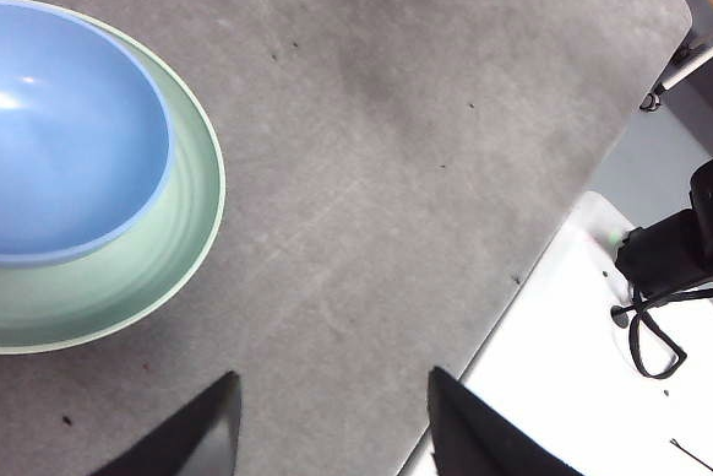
- Compared with the jaws, is the bowl near 39,129 on the left or the right?
- Left, I think.
- Seen from my wrist camera, is the bowl near 39,129 above or below my line, and how far? Round it.
- About 0.03 meters up.
- In this picture, how far from the camera is the bowl near 39,129? Round it.
- That's 0.29 meters.
